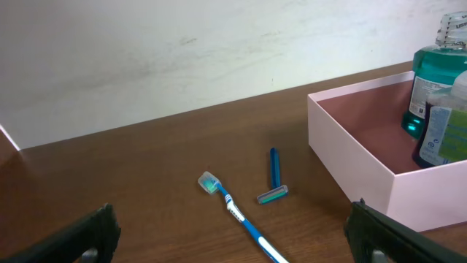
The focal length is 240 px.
Operator: If I flick the bottle at (440, 59) sideways toward whichever left-or-right border of the image is closest, does it go right or left?
Robot: right
Operator: Shifting my gaze from the blue toothbrush at (209, 183) to the bottle at (440, 59) in this shot, do my eyes move right or left?
Robot: right
Operator: If this photo were rotated 180 degrees, which would then sit nearer the bottom edge, the bottle at (440, 59) or the blue toothbrush at (209, 183)?
Robot: the bottle
